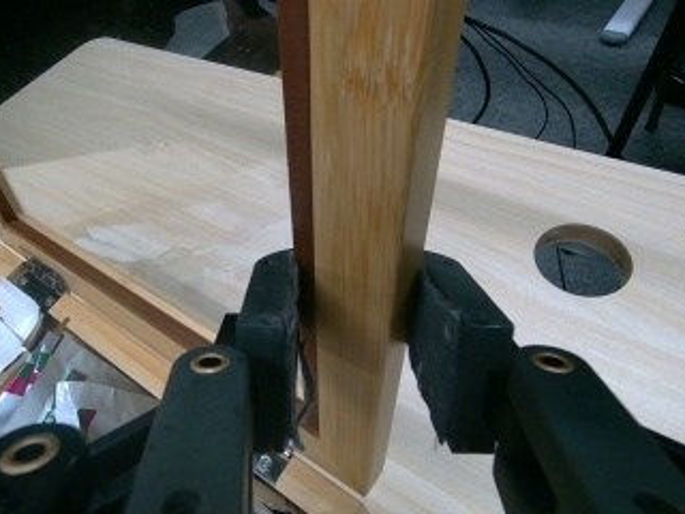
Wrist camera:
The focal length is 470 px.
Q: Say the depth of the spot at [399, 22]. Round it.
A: The depth is 6 cm.
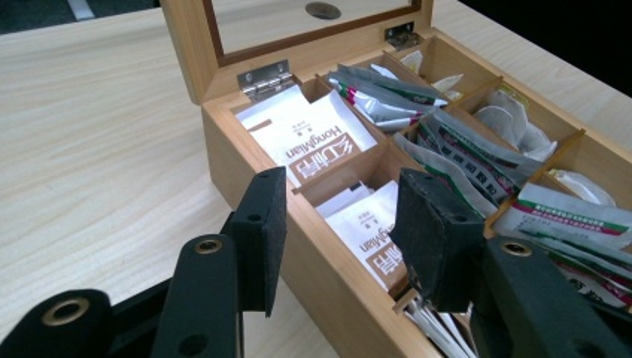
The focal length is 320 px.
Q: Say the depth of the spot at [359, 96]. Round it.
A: The depth is 21 cm.
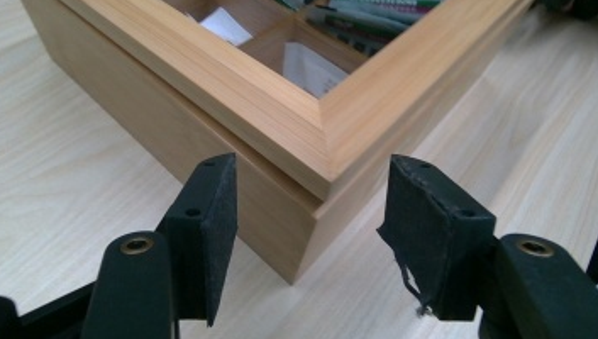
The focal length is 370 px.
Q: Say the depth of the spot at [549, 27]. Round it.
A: The depth is 34 cm.
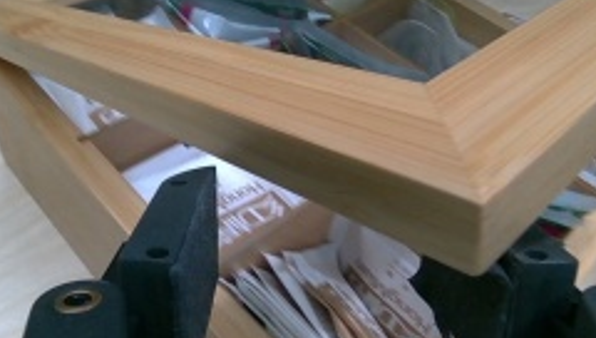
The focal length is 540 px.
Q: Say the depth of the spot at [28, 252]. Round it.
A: The depth is 24 cm.
